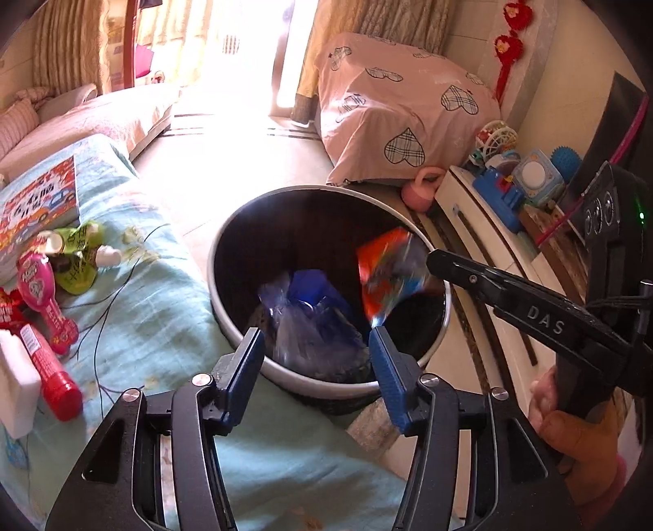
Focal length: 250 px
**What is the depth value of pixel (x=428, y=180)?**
112.2 cm.

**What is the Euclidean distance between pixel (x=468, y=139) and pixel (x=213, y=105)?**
221.3 cm.

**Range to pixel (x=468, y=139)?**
91.4 cm.

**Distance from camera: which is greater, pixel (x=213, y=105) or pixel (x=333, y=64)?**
Pixel (x=213, y=105).

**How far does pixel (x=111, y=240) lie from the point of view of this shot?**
18.7 cm.

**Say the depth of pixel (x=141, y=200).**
23.7 cm.

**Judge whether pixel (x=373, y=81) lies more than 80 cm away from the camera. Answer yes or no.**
Yes.

